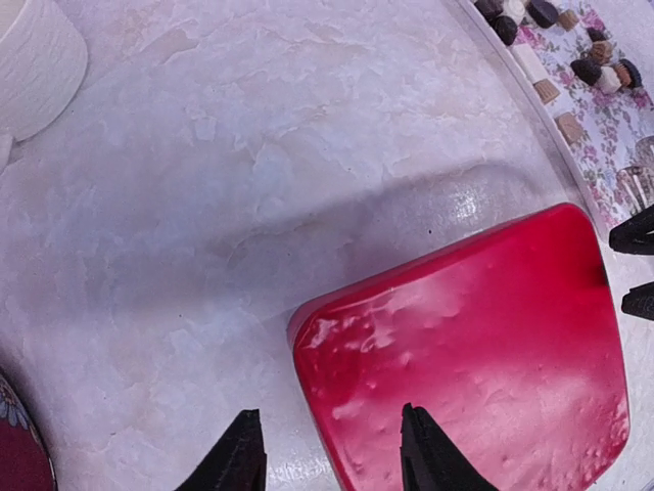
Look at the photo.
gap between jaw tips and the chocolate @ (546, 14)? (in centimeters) The distance from the fingertips to the chocolate @ (546, 14) is 38.0 centimetres.
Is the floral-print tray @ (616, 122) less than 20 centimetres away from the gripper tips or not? no
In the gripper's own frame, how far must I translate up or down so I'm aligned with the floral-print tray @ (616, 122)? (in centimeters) The TCP, moving up or down in the gripper's frame to center on the floral-print tray @ (616, 122), needs to go 8.2 centimetres up.
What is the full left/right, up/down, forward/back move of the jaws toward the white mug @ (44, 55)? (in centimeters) The three-part move needed to put the fingertips on the white mug @ (44, 55) is 17.3 centimetres left, 12.5 centimetres up and 12.4 centimetres forward.
